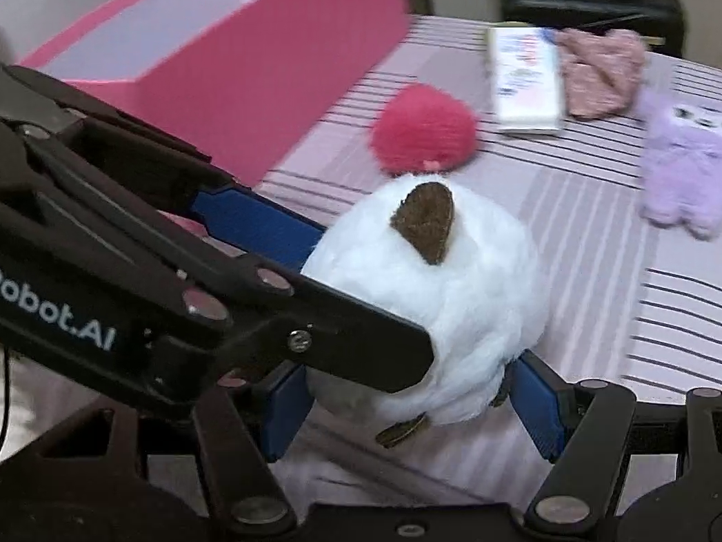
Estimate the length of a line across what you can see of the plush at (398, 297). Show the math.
True size ≈ 6.3 cm
Edge pixels: (316, 246), (505, 365)
Apparent size = √((505 - 316)² + (365 - 246)²) = 223 px
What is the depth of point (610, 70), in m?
0.30
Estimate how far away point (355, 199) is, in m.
0.29
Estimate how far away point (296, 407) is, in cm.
12.5
